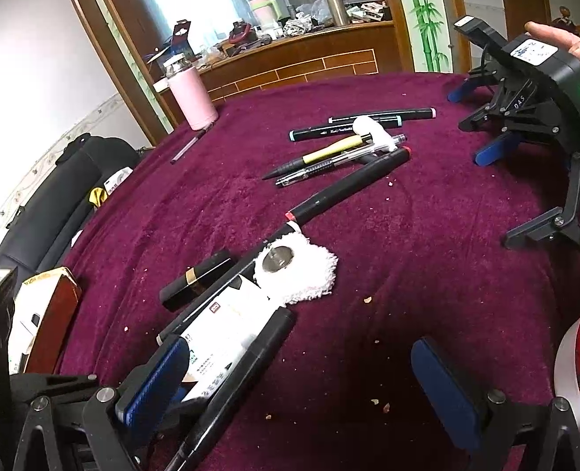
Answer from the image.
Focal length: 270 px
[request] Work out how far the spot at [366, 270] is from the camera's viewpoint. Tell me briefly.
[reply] 18.4 cm, roughly.
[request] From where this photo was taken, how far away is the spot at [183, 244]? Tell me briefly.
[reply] About 27.6 cm from the camera.
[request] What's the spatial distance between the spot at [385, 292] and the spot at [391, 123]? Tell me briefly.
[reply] Approximately 23.3 cm.
